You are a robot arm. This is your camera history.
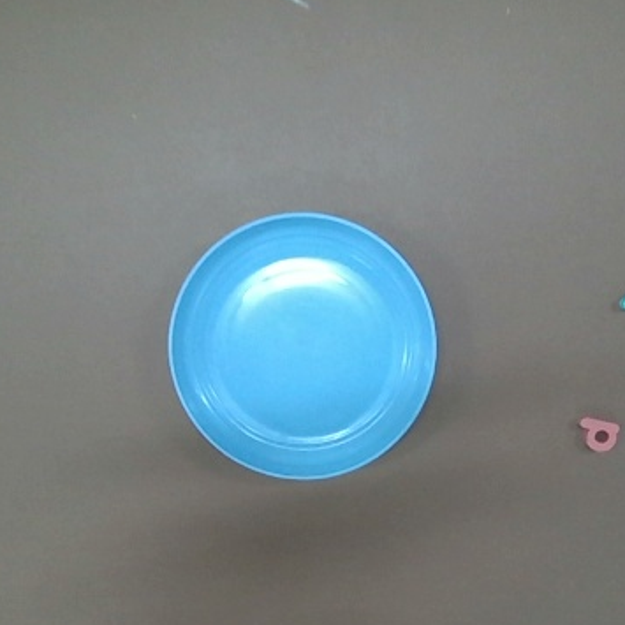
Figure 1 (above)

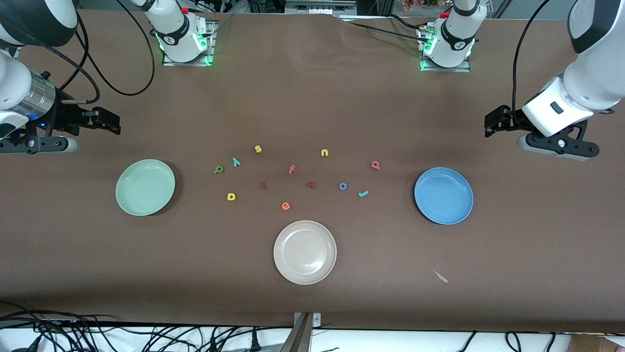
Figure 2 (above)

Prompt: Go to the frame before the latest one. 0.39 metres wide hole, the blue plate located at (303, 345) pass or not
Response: Yes.

